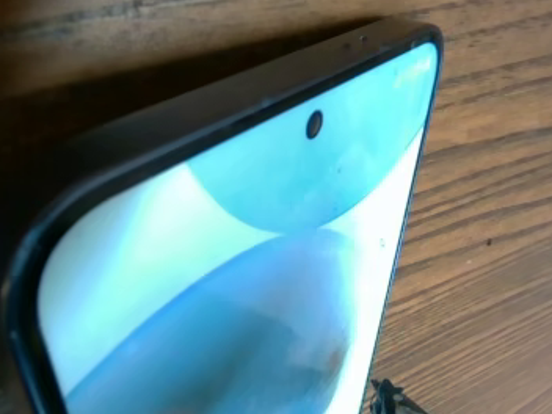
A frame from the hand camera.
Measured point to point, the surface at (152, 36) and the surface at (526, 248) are 13 centimeters apart.
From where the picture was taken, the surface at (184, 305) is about 6 centimeters away.
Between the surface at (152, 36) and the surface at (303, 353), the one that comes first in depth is the surface at (152, 36).
